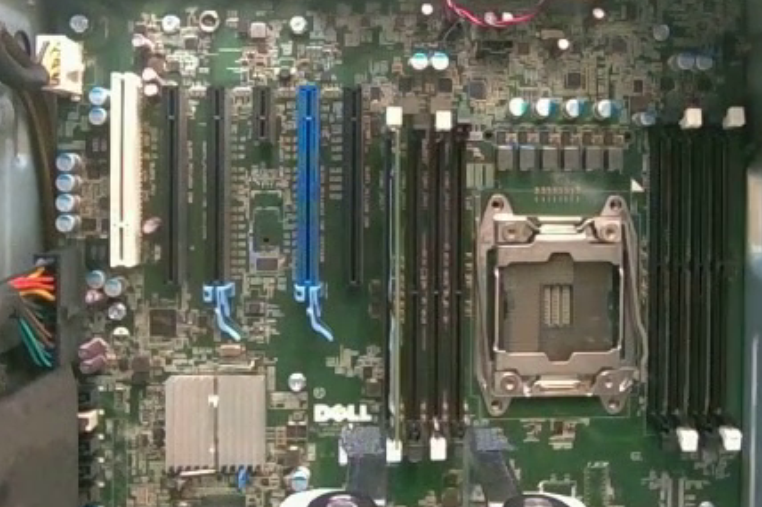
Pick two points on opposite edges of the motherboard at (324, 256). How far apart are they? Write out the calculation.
True span ≈ 30.6 cm
Endpoints: (89, 265), (740, 241)
Apparent span = sqrt((740 - 89)^2 + (265 - 241)^2) = 651 px
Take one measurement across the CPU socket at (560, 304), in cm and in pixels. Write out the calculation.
True span ≈ 8.3 cm
Endpoints: (560, 217), (560, 395)
Apparent span = 395 - 217 = 178 px
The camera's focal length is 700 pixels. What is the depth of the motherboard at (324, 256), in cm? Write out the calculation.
Distance from the camera = focal length * true span / apparent span = 700 * 30.6 / 651 = 32.9 cm
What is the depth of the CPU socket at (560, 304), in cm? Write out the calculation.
Distance from the camera = focal length * true span / apparent span = 700 * 8.3 / 178 = 32.6 cm
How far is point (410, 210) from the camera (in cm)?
32.7
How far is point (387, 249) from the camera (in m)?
0.327
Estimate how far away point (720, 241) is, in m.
0.333
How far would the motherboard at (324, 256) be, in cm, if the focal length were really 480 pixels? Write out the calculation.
Distance from the camera = focal length * true span / apparent span = 480 * 30.6 / 651 = 22.6 cm
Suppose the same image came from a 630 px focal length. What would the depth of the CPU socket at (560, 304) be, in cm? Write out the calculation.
Distance from the camera = focal length * true span / apparent span = 630 * 8.3 / 178 = 29.4 cm
